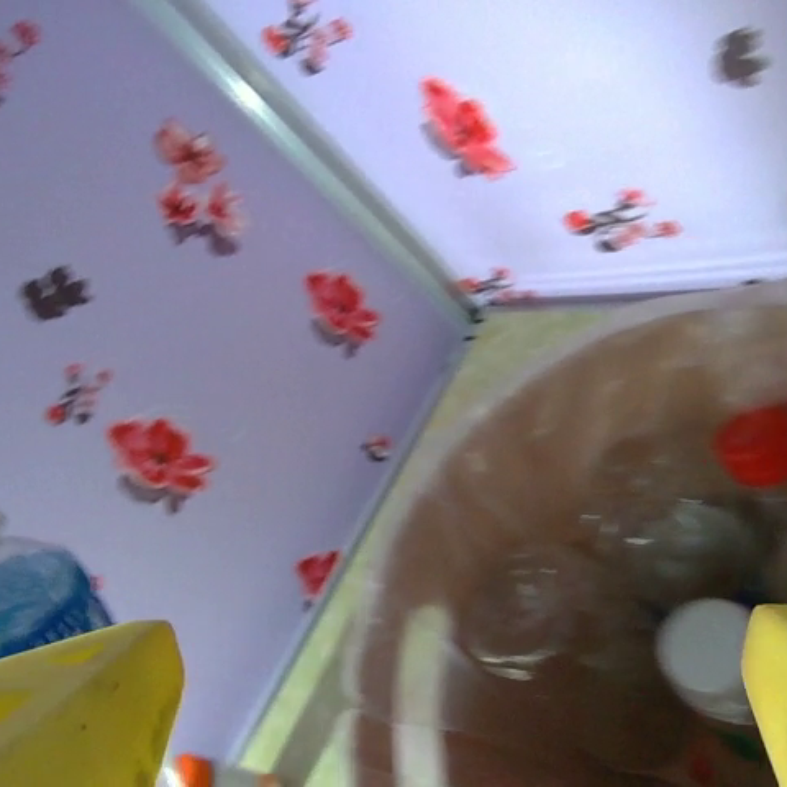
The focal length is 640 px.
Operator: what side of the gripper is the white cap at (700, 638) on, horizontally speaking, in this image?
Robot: right
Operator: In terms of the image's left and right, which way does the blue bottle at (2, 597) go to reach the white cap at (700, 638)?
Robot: right
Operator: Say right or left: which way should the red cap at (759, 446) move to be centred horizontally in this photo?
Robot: left
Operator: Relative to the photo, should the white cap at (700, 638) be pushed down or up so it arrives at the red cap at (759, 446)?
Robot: up
